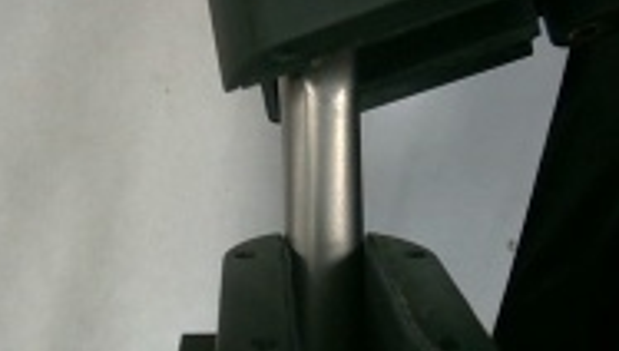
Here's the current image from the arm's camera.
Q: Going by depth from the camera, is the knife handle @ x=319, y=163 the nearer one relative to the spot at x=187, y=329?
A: Yes.
